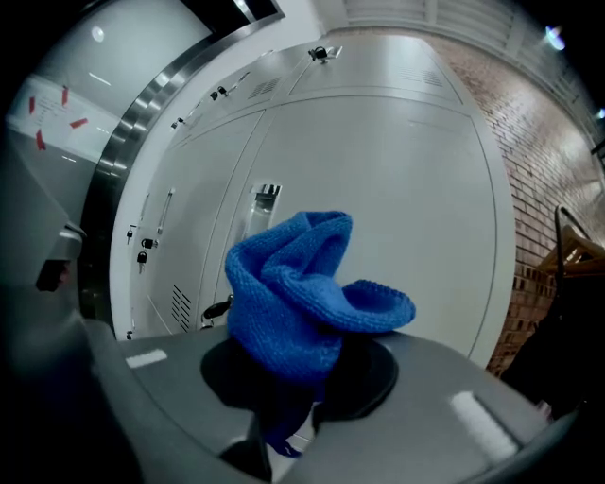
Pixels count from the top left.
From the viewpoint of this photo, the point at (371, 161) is 0.11 m away.
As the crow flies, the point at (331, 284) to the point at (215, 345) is 0.07 m.
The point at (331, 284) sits 0.08 m from the camera.
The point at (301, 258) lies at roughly 0.08 m from the camera.
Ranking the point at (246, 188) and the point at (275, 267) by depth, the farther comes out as the point at (246, 188).
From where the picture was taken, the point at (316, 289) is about 0.07 m away.
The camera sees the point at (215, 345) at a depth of 0.05 m.
